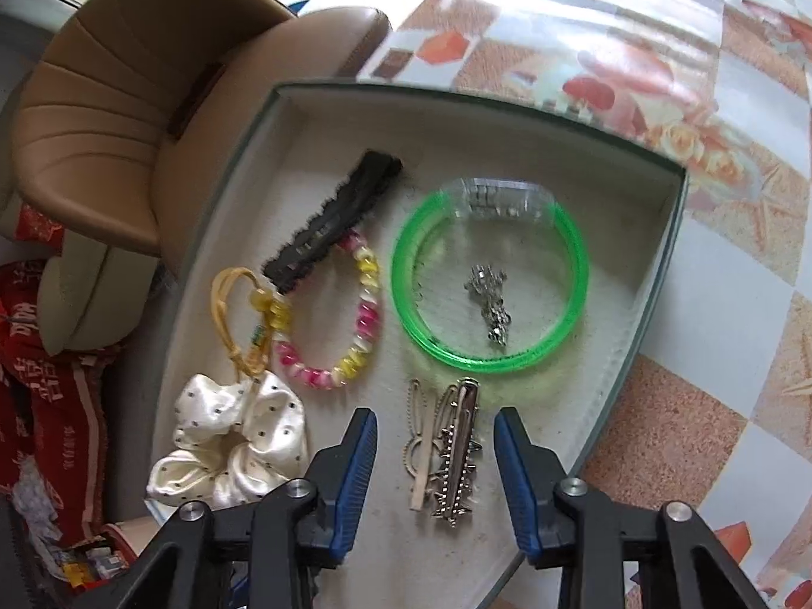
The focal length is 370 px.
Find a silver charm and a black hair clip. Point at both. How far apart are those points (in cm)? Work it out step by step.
Silver charm: at (488, 302), depth ≈ 14.4 cm
Black hair clip: at (331, 225), depth ≈ 15.6 cm
Gap across the image ≈ 7.7 cm
Depth gap = 15.6 - 14.4 = 1.2 cm
Straight-line distance = √(gap across the image² + depth gap²) = √(7.7² + 1.2²) = 7.8 cm
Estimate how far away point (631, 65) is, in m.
0.13
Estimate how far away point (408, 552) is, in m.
0.15
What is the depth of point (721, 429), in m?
0.11
